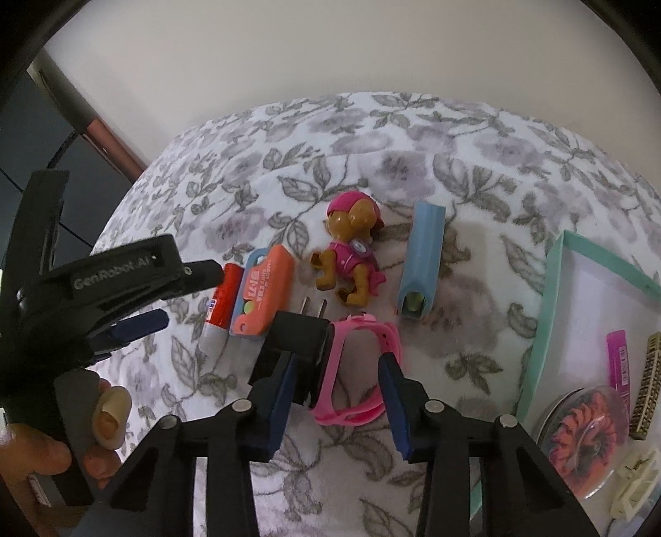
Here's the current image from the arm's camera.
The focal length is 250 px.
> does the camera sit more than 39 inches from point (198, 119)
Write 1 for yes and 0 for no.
0
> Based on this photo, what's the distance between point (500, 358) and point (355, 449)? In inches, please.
4.0 inches
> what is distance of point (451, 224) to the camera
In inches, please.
6.6 inches
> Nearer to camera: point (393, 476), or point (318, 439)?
Point (393, 476)
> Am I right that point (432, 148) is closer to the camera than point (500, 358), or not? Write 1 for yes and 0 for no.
0
